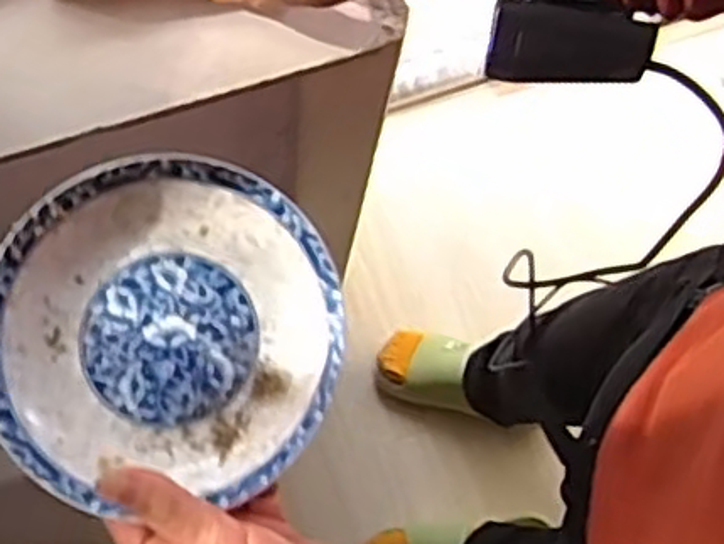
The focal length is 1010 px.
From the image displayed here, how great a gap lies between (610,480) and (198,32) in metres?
0.306

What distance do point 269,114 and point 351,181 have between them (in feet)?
0.488

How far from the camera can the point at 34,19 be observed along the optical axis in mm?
526

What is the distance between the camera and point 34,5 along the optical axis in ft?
1.725

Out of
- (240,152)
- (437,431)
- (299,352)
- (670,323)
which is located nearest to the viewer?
(299,352)

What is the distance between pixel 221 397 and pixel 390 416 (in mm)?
929

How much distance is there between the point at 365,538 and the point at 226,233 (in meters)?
0.954

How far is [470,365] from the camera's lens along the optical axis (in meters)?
1.309

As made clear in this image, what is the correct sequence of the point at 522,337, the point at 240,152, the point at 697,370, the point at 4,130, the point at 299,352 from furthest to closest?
1. the point at 522,337
2. the point at 240,152
3. the point at 4,130
4. the point at 299,352
5. the point at 697,370

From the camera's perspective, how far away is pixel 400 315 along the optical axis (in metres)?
1.362

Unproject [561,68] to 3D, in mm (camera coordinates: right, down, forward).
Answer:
(87, -89, 441)

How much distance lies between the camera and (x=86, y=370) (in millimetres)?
442

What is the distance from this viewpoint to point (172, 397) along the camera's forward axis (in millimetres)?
438

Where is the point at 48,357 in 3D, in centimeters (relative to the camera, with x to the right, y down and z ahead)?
(-13.8, 3.7, 44.1)

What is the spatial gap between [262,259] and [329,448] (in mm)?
912

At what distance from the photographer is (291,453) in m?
0.419

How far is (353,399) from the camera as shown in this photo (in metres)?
1.347

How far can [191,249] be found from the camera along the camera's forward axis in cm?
45.6

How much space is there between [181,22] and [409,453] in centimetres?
91.5

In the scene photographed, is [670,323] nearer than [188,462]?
No

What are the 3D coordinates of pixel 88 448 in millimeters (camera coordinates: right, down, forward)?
(-117, 75, 429)

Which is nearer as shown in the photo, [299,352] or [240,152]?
[299,352]

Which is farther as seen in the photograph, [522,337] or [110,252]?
[522,337]
